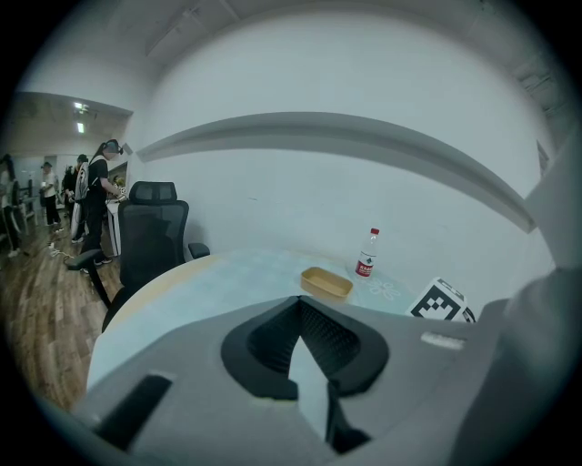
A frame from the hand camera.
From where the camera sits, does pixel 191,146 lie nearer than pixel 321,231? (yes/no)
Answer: no
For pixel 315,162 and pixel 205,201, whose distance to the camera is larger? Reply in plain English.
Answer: Pixel 205,201 is the more distant one.
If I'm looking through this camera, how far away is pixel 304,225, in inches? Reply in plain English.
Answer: 33 inches, roughly.
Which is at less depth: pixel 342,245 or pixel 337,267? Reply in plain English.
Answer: pixel 337,267
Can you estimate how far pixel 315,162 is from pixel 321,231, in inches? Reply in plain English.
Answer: Straight line: 16 inches.
